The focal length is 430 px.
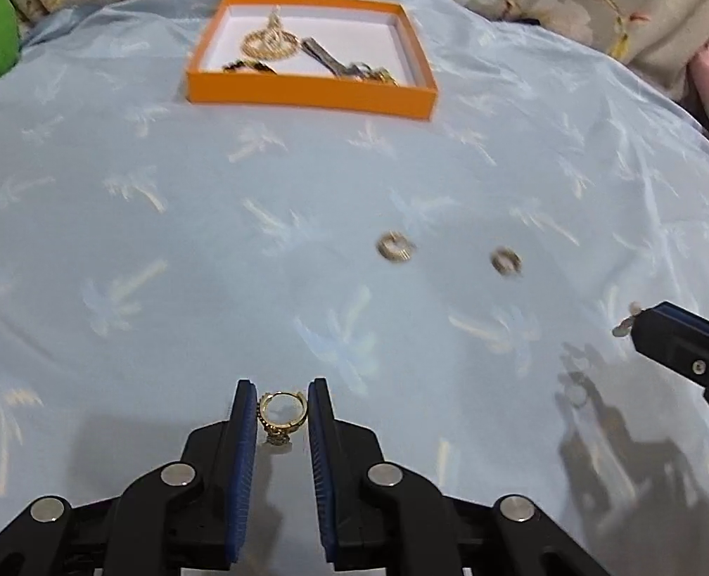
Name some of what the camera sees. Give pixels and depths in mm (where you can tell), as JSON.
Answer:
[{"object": "small gold hoop earring", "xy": [281, 411]}, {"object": "orange tray", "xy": [308, 93], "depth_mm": 319}]

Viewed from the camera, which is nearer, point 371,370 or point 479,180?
point 371,370

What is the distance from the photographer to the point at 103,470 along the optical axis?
0.128m

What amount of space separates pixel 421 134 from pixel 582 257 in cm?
15.6

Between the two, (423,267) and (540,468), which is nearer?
(540,468)

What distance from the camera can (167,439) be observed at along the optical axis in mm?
142

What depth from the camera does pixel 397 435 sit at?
161 mm

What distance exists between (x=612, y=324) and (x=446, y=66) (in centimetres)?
34.1

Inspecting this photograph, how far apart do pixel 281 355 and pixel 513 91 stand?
400 millimetres

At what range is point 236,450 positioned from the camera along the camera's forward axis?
0.083 meters

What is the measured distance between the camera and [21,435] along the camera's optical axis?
12.5 centimetres

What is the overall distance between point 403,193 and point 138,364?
0.611 ft

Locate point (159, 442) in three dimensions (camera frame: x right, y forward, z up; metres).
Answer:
(-0.070, 0.140, -0.058)

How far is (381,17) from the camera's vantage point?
0.443 metres

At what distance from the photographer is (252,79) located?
0.305 meters

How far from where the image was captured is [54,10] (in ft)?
1.290

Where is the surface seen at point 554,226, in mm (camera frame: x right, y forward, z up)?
(140, 276, 41)
